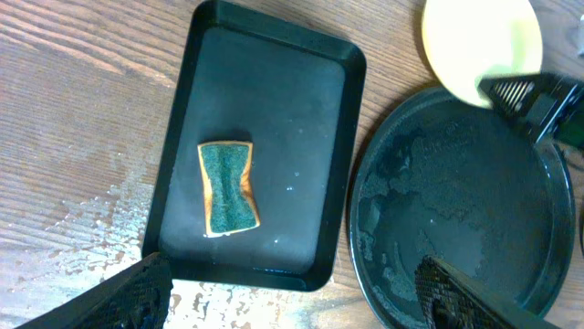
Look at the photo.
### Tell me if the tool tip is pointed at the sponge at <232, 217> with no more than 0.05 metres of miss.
no

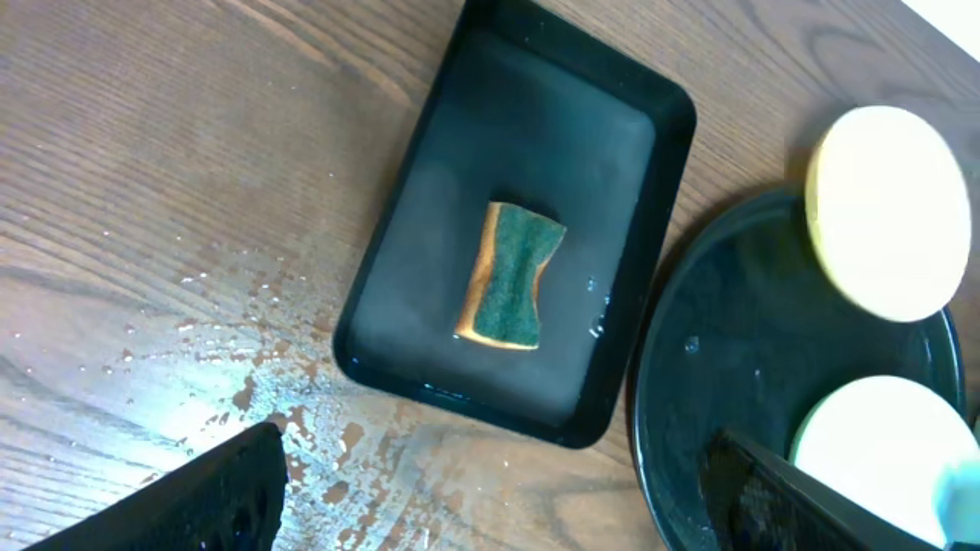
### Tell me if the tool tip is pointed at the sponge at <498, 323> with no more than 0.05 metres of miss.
no

